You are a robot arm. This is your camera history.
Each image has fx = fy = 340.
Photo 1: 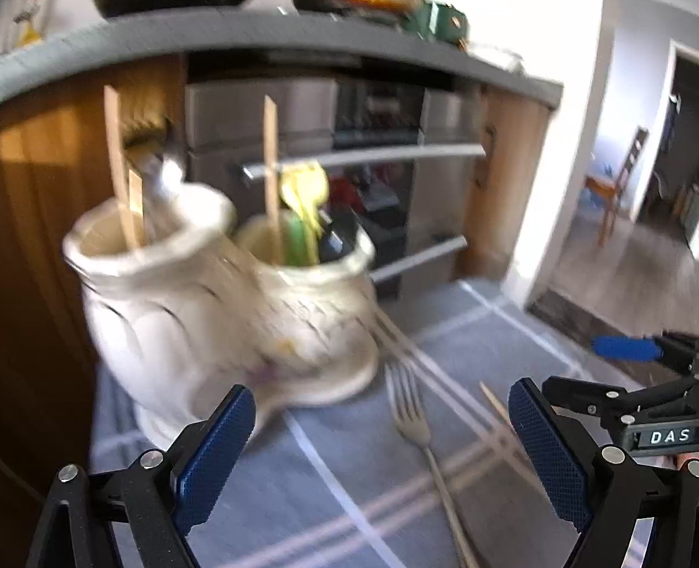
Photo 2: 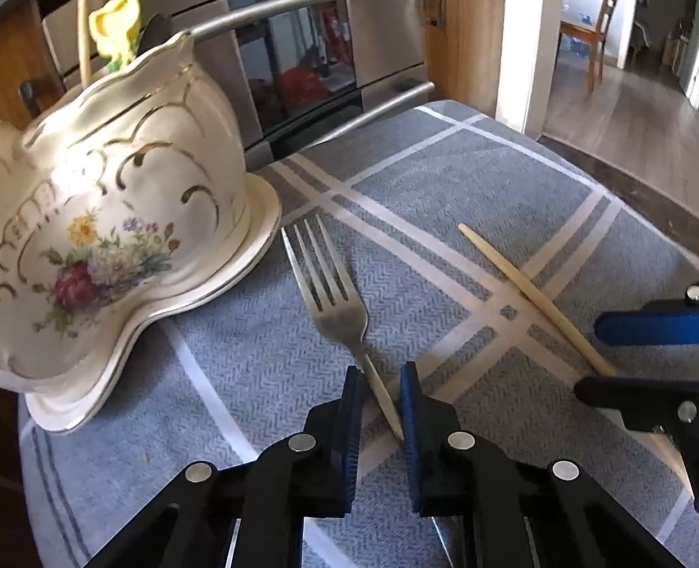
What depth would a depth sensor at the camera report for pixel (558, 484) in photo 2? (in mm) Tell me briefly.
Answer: Maybe 55 mm.
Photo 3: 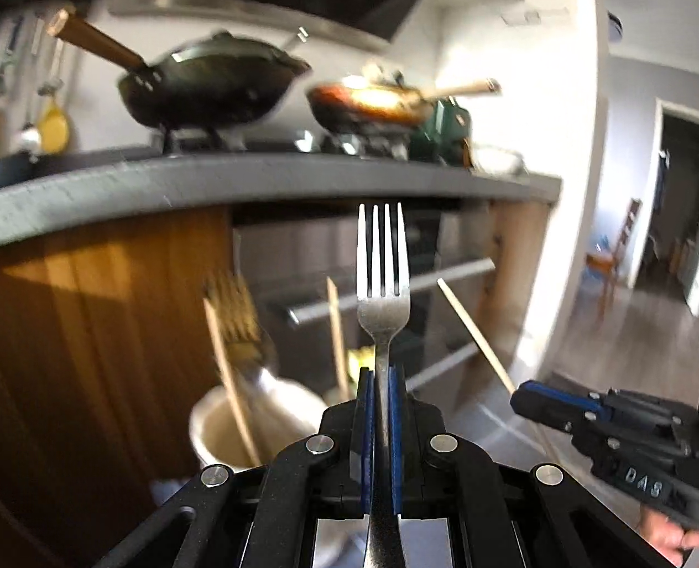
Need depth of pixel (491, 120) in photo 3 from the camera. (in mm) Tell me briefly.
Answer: It's about 1080 mm away.
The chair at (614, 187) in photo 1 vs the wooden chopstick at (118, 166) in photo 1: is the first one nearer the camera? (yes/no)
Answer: no
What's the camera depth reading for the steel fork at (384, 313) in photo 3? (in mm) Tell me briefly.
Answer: Roughly 130 mm from the viewpoint.
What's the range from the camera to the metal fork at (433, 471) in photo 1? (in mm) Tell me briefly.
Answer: It's roughly 197 mm from the lens.
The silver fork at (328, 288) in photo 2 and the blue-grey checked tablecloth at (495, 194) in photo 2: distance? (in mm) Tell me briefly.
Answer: That's roughly 112 mm.
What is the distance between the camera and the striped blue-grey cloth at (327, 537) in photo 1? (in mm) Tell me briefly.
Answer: 159 mm from the camera.
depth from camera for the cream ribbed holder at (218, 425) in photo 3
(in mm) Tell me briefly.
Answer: Its depth is about 189 mm.
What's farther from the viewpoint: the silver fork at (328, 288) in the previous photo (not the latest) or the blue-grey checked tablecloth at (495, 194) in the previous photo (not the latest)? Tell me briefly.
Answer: The blue-grey checked tablecloth is farther.
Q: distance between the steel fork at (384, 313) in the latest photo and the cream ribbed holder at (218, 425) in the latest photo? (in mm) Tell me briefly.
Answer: Close to 137 mm.
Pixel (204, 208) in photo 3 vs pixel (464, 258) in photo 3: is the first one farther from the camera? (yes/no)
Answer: no
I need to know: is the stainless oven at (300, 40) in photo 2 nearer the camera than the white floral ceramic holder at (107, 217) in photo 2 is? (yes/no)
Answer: no
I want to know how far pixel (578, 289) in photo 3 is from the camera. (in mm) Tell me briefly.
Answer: Maybe 2407 mm.
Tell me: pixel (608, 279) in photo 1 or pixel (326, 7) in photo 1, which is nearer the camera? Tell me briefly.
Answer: Pixel (326, 7) in photo 1, I think.
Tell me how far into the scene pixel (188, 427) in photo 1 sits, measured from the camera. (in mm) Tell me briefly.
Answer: 83 mm from the camera.
